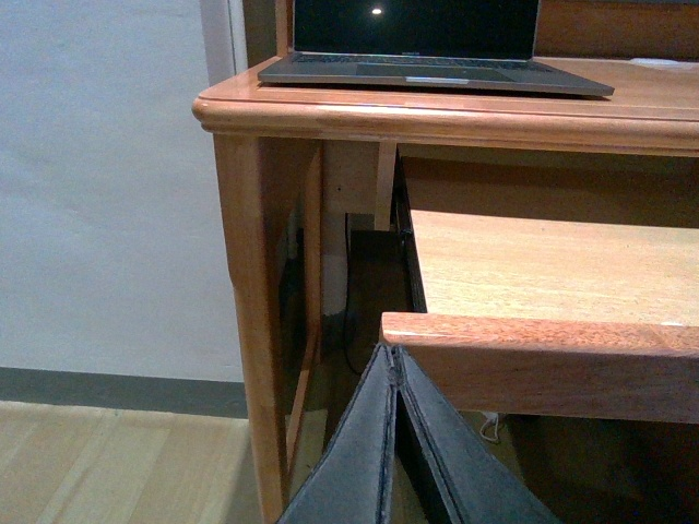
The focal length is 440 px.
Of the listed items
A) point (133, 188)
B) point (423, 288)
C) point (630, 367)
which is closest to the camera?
point (630, 367)

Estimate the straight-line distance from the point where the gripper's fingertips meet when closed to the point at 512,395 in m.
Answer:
0.134

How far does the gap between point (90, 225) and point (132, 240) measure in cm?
7.0

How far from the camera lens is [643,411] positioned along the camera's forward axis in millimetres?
208

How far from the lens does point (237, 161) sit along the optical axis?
351 mm

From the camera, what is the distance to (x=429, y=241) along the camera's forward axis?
1.017ft

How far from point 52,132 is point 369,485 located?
754 millimetres

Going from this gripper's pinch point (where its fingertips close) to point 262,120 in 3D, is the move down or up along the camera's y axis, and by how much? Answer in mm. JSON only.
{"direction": "up", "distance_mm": 129}

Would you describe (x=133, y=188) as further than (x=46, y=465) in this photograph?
No

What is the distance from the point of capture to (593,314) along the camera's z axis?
0.244m

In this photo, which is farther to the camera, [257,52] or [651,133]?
[257,52]

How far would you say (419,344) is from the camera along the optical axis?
19.8 cm

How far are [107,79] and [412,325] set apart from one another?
60.3 cm

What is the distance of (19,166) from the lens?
660 mm

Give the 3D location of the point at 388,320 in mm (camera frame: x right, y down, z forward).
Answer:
(19, 25, 207)

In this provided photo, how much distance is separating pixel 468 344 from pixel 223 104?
0.243 m

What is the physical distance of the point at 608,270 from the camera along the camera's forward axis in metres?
0.288

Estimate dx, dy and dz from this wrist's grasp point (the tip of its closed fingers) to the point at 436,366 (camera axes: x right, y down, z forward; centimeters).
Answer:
(3.2, 2.4, 10.1)

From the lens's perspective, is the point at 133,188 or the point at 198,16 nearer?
the point at 198,16

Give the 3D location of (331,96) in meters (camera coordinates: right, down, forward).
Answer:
(-0.013, -0.131, 0.333)

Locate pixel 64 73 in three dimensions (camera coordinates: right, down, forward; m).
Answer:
(-0.388, -0.266, 0.590)

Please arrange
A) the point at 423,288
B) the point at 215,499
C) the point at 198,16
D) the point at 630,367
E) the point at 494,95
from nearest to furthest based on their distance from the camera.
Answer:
the point at 630,367 < the point at 423,288 < the point at 494,95 < the point at 198,16 < the point at 215,499

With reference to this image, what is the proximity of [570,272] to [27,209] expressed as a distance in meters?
0.788

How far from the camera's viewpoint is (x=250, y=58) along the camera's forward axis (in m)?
0.644

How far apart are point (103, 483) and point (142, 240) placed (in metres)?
0.480

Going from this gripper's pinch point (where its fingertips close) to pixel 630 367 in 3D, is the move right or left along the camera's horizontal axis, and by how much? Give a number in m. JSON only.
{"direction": "right", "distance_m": 0.119}

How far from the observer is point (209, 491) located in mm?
815
